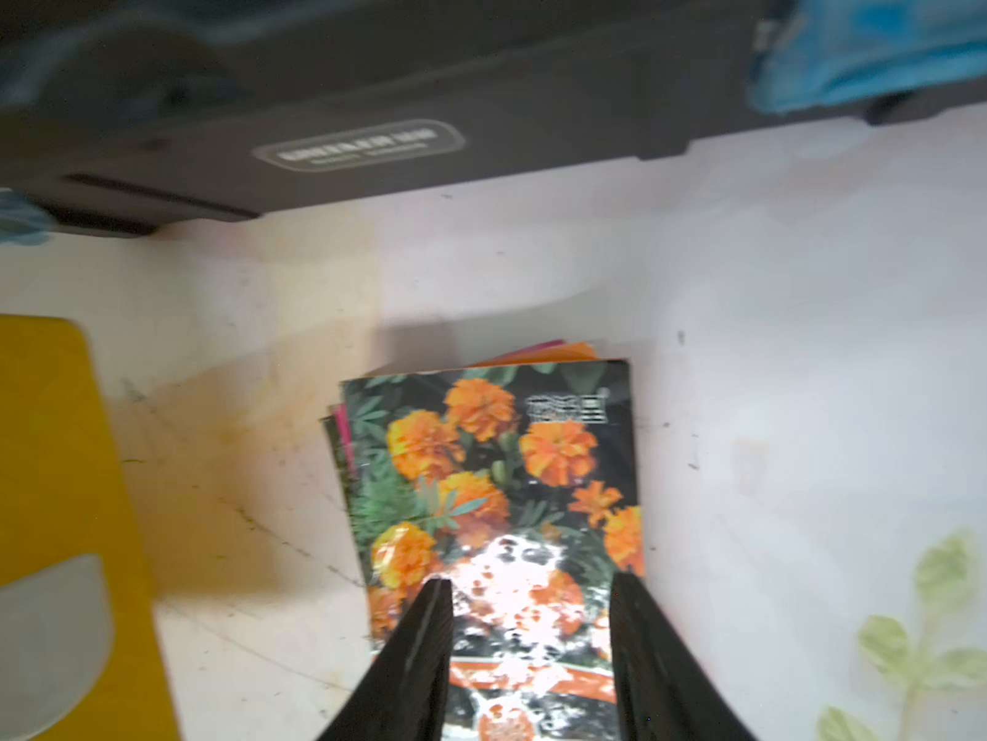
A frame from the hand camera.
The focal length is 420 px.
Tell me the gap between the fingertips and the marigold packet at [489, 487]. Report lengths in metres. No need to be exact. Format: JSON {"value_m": 0.05}
